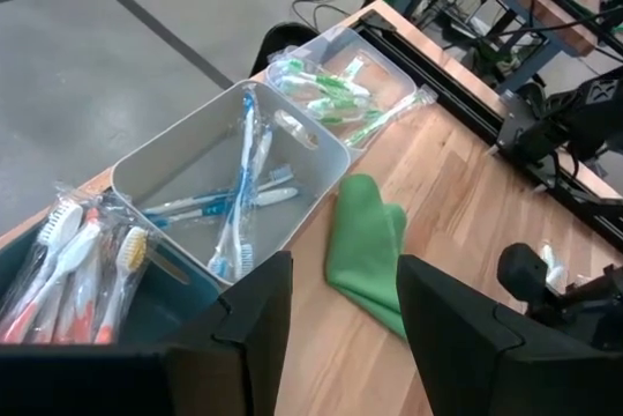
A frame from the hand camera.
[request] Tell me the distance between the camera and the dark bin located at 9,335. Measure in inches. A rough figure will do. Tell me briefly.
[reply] Around 8in.
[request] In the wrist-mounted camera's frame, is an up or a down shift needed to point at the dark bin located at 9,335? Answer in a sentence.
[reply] It has to go down to point at the dark bin located at 9,335.
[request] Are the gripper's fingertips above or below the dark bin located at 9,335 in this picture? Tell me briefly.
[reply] In the picture, the gripper's fingertips are above the dark bin located at 9,335.
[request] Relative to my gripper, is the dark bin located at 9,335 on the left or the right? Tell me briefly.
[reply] Pretty sure it's left.
